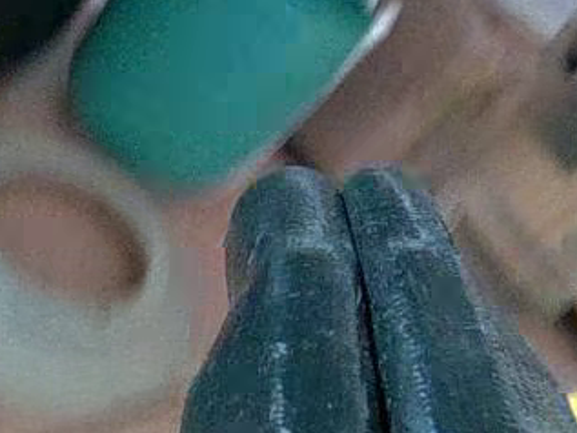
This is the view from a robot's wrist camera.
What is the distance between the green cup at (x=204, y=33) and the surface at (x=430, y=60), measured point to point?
115 millimeters
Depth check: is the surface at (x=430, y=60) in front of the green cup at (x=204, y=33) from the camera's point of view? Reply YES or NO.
NO
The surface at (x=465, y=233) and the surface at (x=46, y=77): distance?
209 millimeters
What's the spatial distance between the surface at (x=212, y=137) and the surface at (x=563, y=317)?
273 millimeters
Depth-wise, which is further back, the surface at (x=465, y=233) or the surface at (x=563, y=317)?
The surface at (x=563, y=317)
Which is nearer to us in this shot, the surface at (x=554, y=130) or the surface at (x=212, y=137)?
The surface at (x=212, y=137)
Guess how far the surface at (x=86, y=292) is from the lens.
209 millimeters
